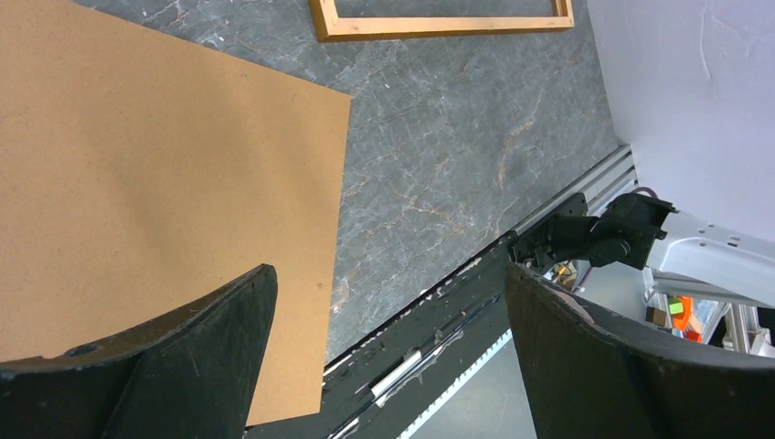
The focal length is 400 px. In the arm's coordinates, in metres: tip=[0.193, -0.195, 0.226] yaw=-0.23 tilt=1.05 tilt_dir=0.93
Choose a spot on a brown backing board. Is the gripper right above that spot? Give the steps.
Brown backing board: at (173, 145)
Spot straight below the gripper: (241, 252)
Gap right in the picture ≈ -0.052 m
Gap up in the picture ≈ 0.082 m
Picture right, in the arm's axes = (cos(yaw), sin(yaw)) = (cos(-0.23), sin(-0.23)) = (0.974, -0.228)
Picture up, in the arm's axes = (-sin(yaw), cos(yaw)) = (0.228, 0.974)
Move = gap right * picture right + gap up * picture up = -0.052 * (0.974, -0.228) + 0.082 * (0.228, 0.974) = (-0.032, 0.092) m
Goal = tip + move = (0.193, -0.195) + (-0.032, 0.092) = (0.161, -0.103) m
Distance to move = sqrt((-0.032)^2 + 0.092^2) = 0.097 m
Lined up (within 0.02 m)? 0.097 >= 0.02, so no
